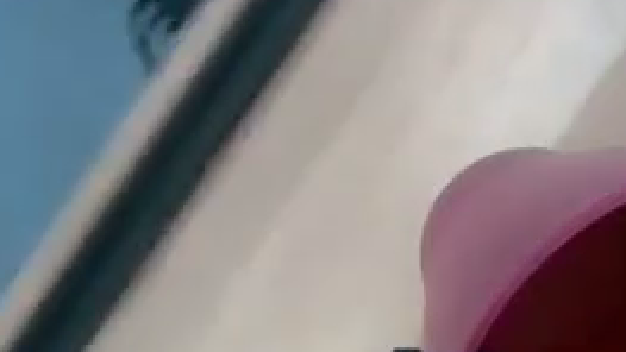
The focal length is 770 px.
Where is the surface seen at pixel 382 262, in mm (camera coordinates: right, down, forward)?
(27, 33, 291)

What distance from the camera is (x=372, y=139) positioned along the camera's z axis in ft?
0.97

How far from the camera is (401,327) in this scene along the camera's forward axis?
0.29 metres

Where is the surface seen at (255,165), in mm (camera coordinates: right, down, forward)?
(-21, -4, 300)

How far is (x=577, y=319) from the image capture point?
17.3cm

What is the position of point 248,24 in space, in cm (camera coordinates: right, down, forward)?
(-2.3, -5.5, 29.4)

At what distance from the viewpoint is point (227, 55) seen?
29.3 cm

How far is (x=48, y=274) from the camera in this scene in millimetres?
295

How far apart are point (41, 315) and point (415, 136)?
0.513 feet

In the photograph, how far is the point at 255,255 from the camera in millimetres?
297

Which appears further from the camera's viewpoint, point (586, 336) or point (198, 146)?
point (198, 146)

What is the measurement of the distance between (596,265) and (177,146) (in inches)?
6.58

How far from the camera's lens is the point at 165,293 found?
30.0 cm

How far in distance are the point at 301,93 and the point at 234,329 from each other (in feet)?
0.31

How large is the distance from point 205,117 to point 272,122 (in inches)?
1.03

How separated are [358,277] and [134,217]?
0.09 meters

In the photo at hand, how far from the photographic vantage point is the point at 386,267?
29.1cm

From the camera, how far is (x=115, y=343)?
30.1 cm

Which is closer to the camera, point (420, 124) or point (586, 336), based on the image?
point (586, 336)
